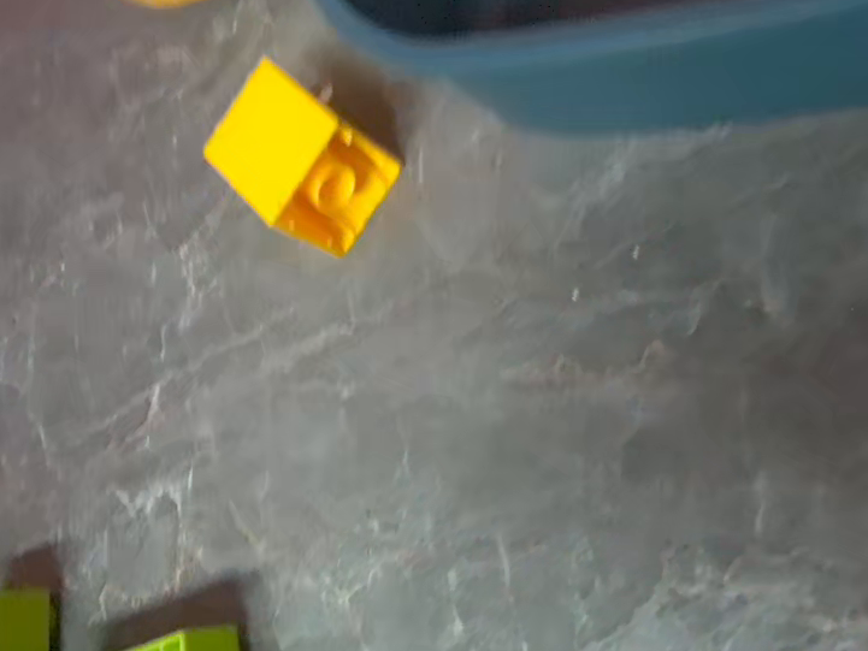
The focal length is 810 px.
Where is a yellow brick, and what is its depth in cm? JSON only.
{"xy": [301, 164], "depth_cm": 21.6}
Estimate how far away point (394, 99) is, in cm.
25.0
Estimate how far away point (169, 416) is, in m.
0.259
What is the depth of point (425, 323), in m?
0.224
